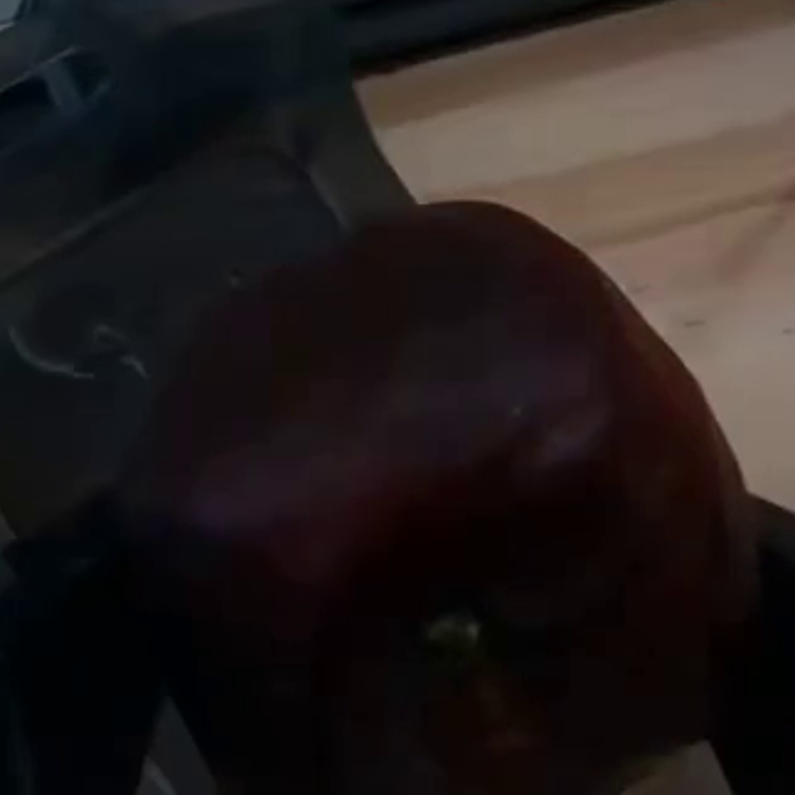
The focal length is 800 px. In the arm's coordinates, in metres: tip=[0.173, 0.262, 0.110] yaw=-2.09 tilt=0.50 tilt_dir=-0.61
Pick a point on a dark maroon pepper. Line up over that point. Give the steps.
Dark maroon pepper: at (449, 488)
Going straight down, the gripper lands at: (429, 499)
Error right in the picture ≈ -0.005 m, ignoring height (the point only appears right of the landing spot because of the viewpoint)
Error up in the picture ≈ 0.002 m
Picture right, in the arm's axes = (cos(yaw), sin(yaw)) = (cos(-2.09), sin(-2.09)) = (-0.496, -0.868)
Picture up, in the arm's axes = (-sin(yaw), cos(yaw)) = (0.868, -0.496)
Move = error right × picture right + error up × picture up = -0.005 × (-0.496, -0.868) + 0.002 × (0.868, -0.496) = (0.004, 0.003) m
Goal = tip + move = (0.173, 0.262) + (0.004, 0.003) = (0.177, 0.265) m
Distance to move = √(0.004² + 0.003²) = 0.005 m
Lined up to begin with (within 0.02 m)? 0.005 < 0.02, so yes
